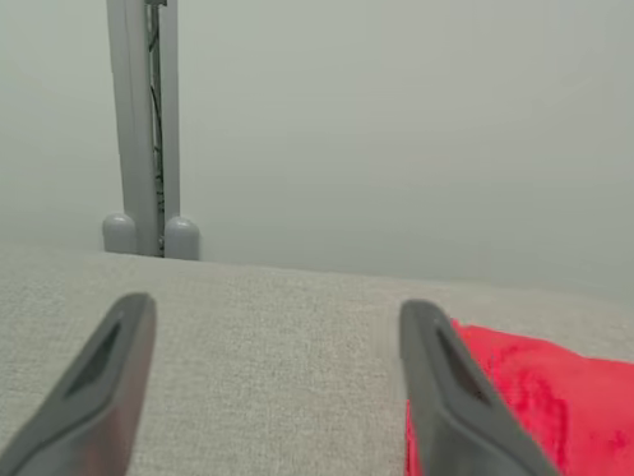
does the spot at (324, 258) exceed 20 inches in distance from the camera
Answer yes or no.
yes
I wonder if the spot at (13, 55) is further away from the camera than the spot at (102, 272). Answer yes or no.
yes
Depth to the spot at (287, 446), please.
10.7 inches
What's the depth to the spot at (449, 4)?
22.9 inches
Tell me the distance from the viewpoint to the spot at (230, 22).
23.5 inches
